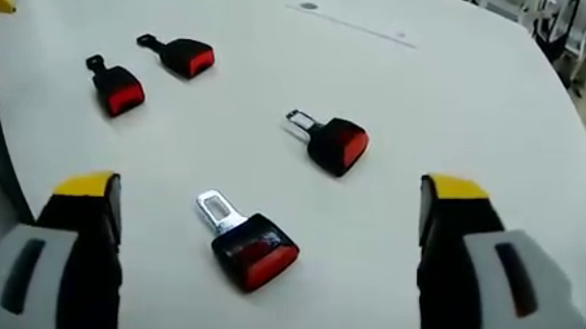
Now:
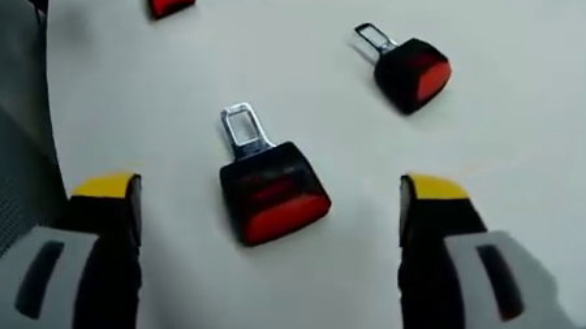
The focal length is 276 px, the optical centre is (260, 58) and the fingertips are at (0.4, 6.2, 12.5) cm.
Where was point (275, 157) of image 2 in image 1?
[250, 226]
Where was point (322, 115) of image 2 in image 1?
[273, 188]
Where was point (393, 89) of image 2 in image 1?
[324, 159]
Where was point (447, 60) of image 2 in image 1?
[364, 131]
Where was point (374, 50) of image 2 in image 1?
[304, 132]
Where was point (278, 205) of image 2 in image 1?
[265, 256]
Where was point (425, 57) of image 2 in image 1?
[346, 132]
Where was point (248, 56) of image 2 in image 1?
[202, 149]
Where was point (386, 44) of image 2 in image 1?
[313, 126]
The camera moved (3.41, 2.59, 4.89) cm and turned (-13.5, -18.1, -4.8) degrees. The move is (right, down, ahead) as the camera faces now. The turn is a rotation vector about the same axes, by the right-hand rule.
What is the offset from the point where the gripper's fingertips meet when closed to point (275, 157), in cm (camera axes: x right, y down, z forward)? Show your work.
Match in image 1: (250, 226)
Lens distortion: too large to triangulate
Depth by eye ≈ 13.4 cm
Right of the camera ≈ 0.8 cm
Down from the camera ≈ 5.1 cm
From the fingertips = (right, down, depth) − fingertips = (0.8, 5.1, 13.4) − (0.4, 6.2, 12.5) = (0.4, -1.1, 0.9) cm
Between the fingers? maybe
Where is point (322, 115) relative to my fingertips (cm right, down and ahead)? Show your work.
Match in image 1: (273, 188)
Lens distortion: too large to triangulate
Depth by eye ≈ 18.2 cm
Right of the camera = (x − centre x) × depth ÷ focal length = (322 − 260) × 18.2 ÷ 276 = 4.1 cm
Down from the camera = (y − centre y) × depth ÷ focal length = (115 − 58) × 18.2 ÷ 276 = 3.8 cm
From the fingertips = (right, down, depth) − fingertips = (4.1, 3.8, 18.2) − (0.4, 6.2, 12.5) = (3.7, -2.4, 5.7) cm
Between the fingers? no
